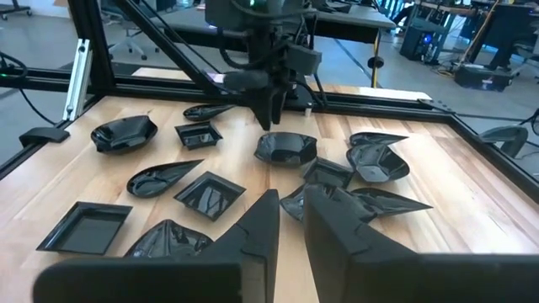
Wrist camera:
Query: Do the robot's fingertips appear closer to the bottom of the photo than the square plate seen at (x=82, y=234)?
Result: No.
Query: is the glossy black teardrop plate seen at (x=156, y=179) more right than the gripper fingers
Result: no
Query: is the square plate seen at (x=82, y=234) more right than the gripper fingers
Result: no
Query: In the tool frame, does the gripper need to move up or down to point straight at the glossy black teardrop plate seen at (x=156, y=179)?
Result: It's down.
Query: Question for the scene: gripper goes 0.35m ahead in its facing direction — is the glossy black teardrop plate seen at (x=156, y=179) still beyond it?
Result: no
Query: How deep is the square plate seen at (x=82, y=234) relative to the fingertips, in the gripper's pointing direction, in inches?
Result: 5.2in along the approach axis.
